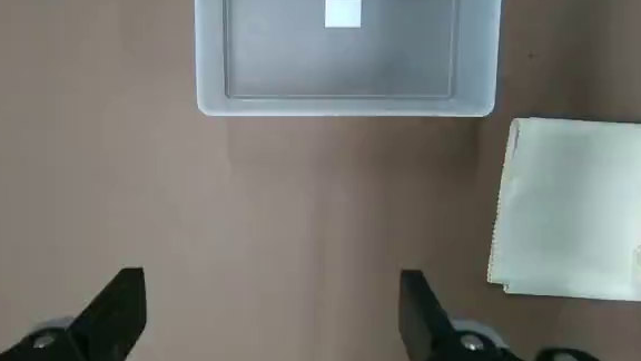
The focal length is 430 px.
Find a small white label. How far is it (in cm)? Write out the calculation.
Position in the image: (342, 10)
Opposite edges: (325, 12), (361, 12)
Span in the image = 361 - 325 = 36 px
Real span ≈ 4.6 cm
Depth = focal length × real span / span in the image = 430 × 4.6 / 36 = 54.9 cm
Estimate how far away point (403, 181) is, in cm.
58.1
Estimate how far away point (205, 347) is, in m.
0.619
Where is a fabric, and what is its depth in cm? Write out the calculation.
Position in the image: (574, 214)
Opposite edges: (568, 295), (578, 122)
Span in the image = √((578 - 568)² + (295 - 122)²) = 173 px
Real span ≈ 23.8 cm
Depth = focal length × real span / span in the image = 430 × 23.8 / 173 = 59.2 cm
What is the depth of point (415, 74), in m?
0.564
